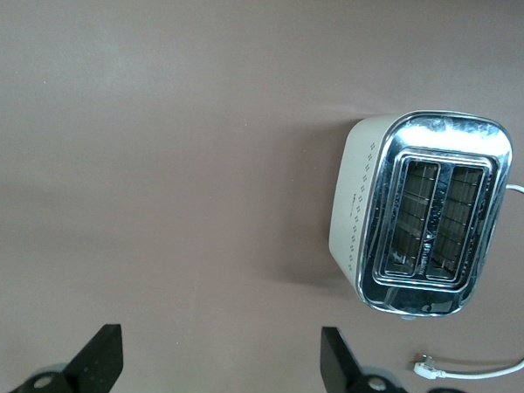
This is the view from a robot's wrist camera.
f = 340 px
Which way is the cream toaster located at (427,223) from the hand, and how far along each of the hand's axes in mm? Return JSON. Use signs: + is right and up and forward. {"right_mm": 229, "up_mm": 17, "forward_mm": 240}
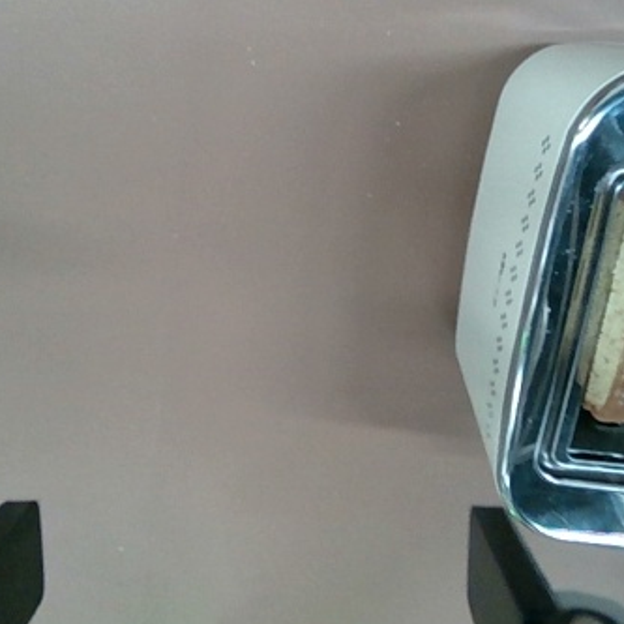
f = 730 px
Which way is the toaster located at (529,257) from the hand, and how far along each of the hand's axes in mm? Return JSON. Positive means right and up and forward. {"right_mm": 116, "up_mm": 39, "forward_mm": 185}
